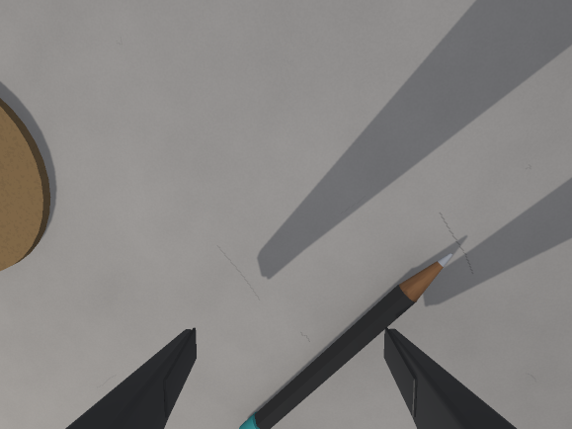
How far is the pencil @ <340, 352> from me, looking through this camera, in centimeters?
Maybe 14.7 centimeters.
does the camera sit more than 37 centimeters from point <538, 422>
No.
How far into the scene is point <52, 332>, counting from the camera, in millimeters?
Looks like 175 millimeters.
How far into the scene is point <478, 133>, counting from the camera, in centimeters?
The depth is 12.5 centimeters.
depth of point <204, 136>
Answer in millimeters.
138 millimeters, roughly.
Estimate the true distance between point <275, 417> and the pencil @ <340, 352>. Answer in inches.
Just about 1.7 inches.
